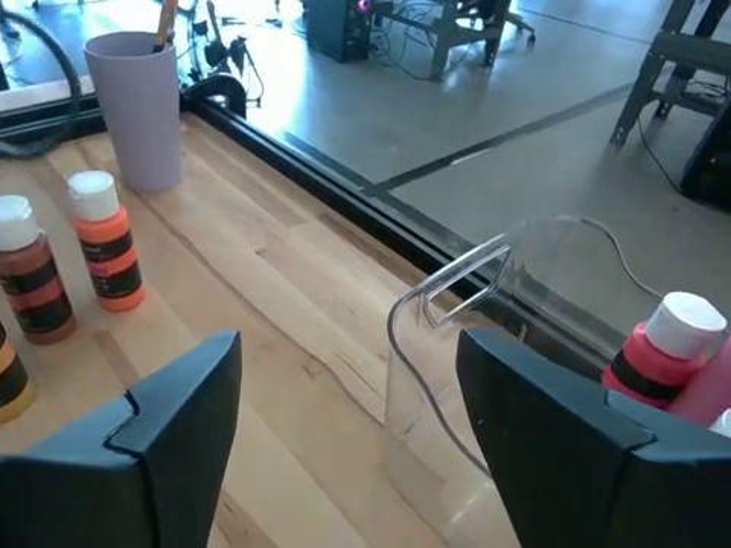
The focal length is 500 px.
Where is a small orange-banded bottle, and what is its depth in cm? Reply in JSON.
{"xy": [101, 223], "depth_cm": 31.4}
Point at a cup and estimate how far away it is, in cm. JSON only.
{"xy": [131, 73], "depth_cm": 40.7}
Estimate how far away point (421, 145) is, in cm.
249.5
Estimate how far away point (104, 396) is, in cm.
30.4
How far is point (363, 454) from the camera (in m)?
0.283
